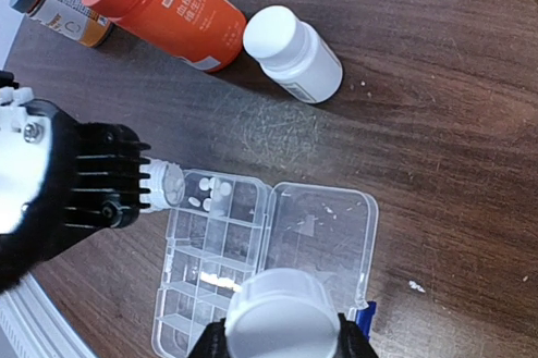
1. With only the camera's flash as light, would the white cap at <282, 322> receive more flash light than the white plastic bottle at <296, 59>? Return JSON.
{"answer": "yes"}
2. Which of the white cap at <282, 322> or the white plastic bottle at <296, 59> sits with a smaller gap to the image's upper border? Return JSON.
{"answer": "the white plastic bottle"}
